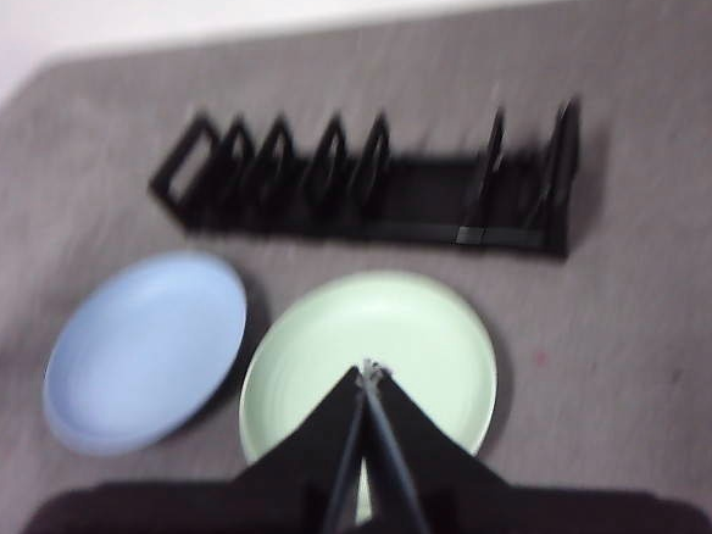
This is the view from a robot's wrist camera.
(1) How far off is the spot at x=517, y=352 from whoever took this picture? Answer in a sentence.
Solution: The depth of the spot at x=517, y=352 is 16.5 inches.
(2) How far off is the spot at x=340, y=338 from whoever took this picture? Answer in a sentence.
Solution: The depth of the spot at x=340, y=338 is 18.8 inches.
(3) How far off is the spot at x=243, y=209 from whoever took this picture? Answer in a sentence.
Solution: The depth of the spot at x=243, y=209 is 22.1 inches.
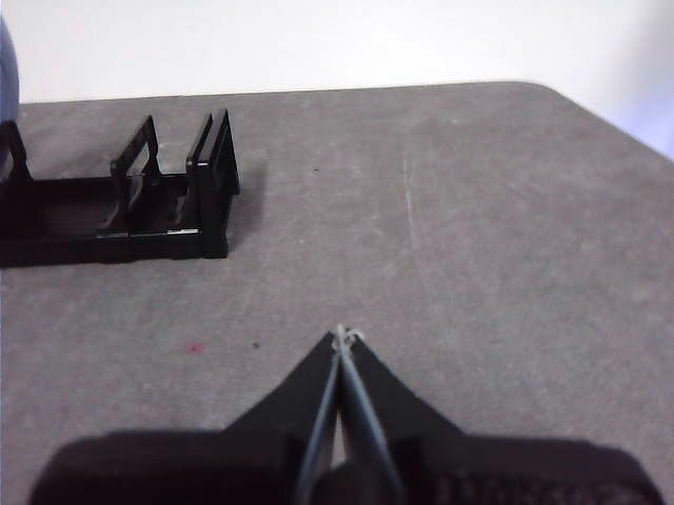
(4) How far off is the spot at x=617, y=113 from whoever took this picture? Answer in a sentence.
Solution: The depth of the spot at x=617, y=113 is 30.4 inches.
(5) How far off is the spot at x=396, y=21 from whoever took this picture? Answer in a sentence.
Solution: The depth of the spot at x=396, y=21 is 26.1 inches.
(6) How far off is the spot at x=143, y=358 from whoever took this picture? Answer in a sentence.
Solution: The depth of the spot at x=143, y=358 is 10.9 inches.
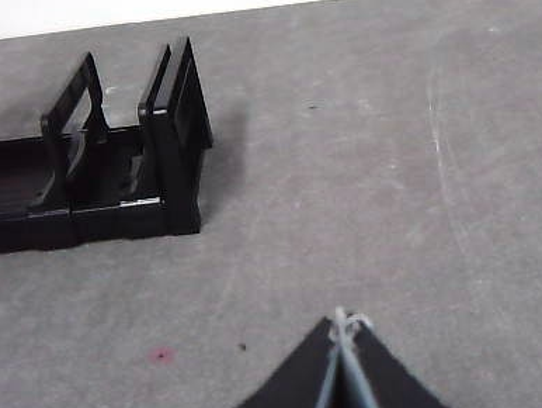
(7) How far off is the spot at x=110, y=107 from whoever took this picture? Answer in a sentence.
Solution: The depth of the spot at x=110, y=107 is 21.3 inches.
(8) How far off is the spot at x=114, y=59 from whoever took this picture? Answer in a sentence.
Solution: The depth of the spot at x=114, y=59 is 25.0 inches.
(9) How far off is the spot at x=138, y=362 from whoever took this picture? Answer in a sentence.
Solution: The depth of the spot at x=138, y=362 is 11.5 inches.
